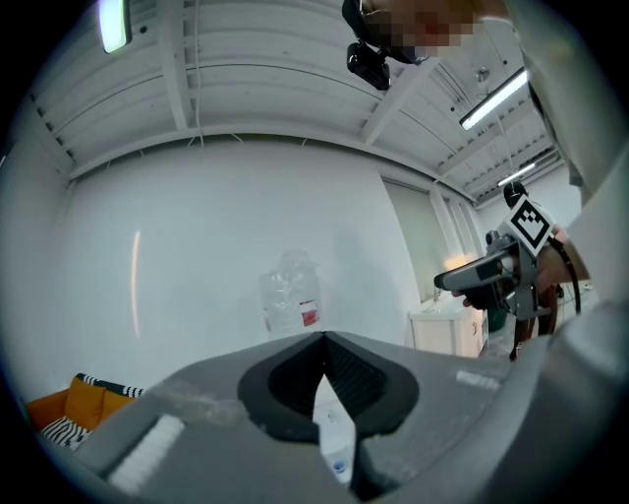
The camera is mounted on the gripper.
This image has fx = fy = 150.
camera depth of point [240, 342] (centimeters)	80.1
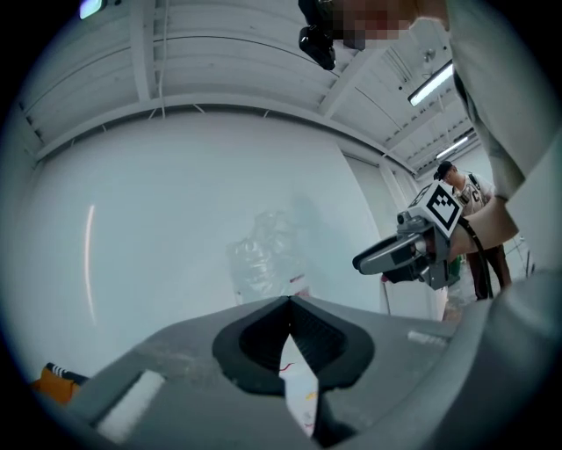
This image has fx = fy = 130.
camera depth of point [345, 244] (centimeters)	103.4
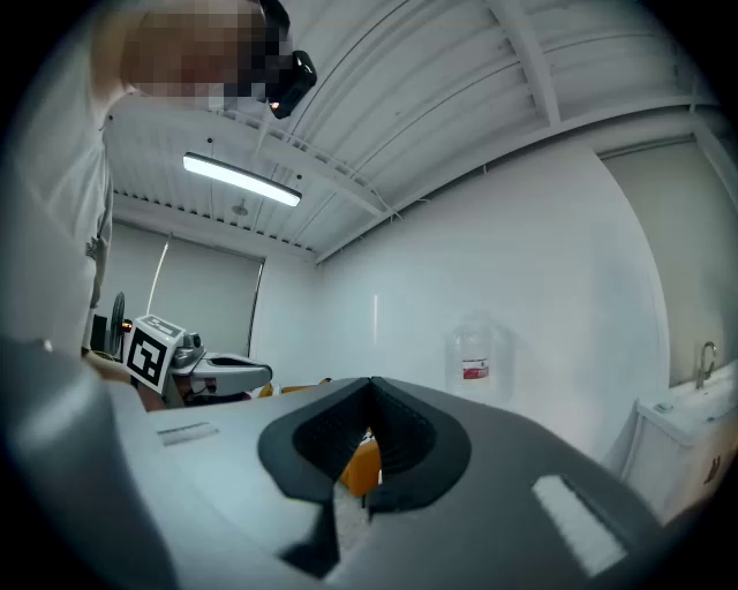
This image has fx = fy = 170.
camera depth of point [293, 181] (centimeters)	173.8
